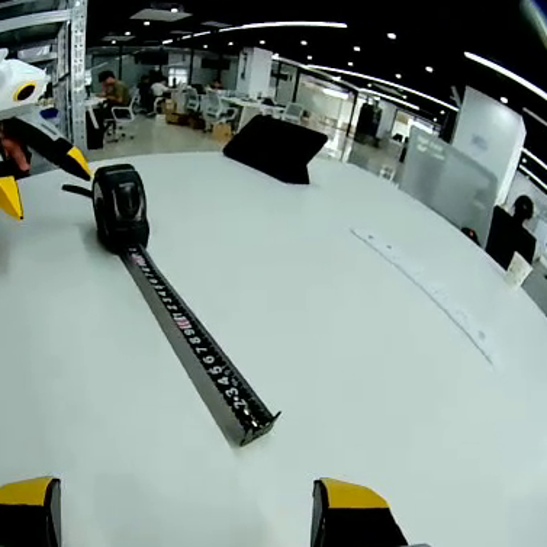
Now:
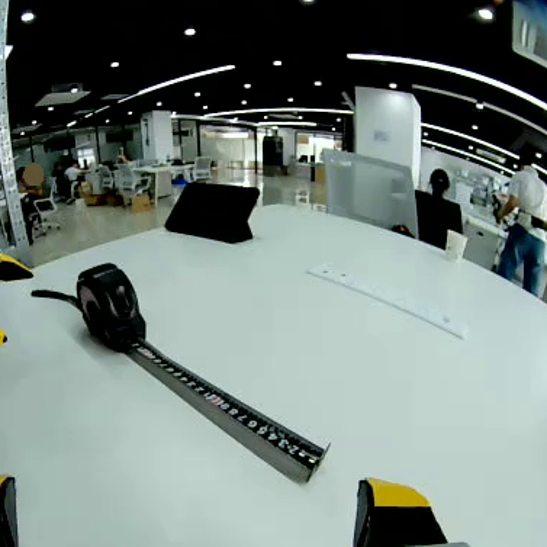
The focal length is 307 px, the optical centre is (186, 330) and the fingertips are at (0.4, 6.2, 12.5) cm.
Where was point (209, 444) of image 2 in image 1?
[161, 372]
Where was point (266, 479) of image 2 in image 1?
[201, 428]
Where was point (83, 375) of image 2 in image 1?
[74, 267]
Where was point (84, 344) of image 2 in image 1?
[86, 239]
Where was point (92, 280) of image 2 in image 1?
[103, 177]
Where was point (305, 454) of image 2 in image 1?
[250, 414]
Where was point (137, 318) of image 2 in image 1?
[141, 223]
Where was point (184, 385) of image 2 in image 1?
[160, 299]
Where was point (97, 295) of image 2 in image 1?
[105, 191]
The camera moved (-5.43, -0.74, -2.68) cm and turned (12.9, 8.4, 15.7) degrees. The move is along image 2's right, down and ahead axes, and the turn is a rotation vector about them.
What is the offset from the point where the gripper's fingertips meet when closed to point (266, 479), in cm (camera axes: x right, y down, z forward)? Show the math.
Match in image 1: (201, 428)
Lens distortion: too large to triangulate
Depth: about 19.3 cm
Right of the camera: about 5.6 cm
Down from the camera: about 10.5 cm
From the fingertips = (right, down, depth) - fingertips = (5.6, 10.5, 19.3) - (0.4, 6.2, 12.5) = (5.2, 4.3, 6.8) cm
Between the fingers? no
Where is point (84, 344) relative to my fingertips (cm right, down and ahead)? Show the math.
Match in image 1: (86, 239)
Lens distortion: too large to triangulate
Depth: about 33.8 cm
Right of the camera: about -11.6 cm
Down from the camera: about 1.6 cm
From the fingertips = (right, down, depth) - fingertips = (-11.6, 1.6, 33.8) - (0.4, 6.2, 12.5) = (-12.0, -4.6, 21.3) cm
Between the fingers? no
